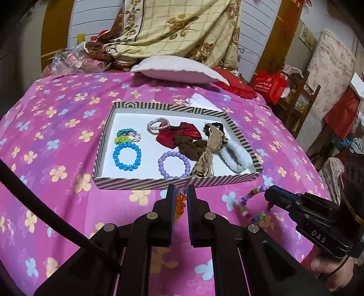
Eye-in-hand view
Depth of the pale pillow at (180, 71) from the viewer? Use cm.
47.4 cm
Say the depth of the white paper at (202, 101). Use cm.
48.4 cm
I want the one farther from the camera, the red bag at (269, 87) or the surface at (275, 149).
The red bag at (269, 87)
I'm checking: the surface at (171, 118) further than 20 cm from the camera?
Yep
Say which is nearer to the lens: the surface at (280, 63) or the surface at (196, 109).
The surface at (196, 109)
Checking: how far is the red bag at (269, 87) from the white paper at (202, 101)? Use cm.
99.6 cm
Measure how far the surface at (117, 95) and the pale pillow at (180, 71) are from each other. Use cm.
25.2 cm
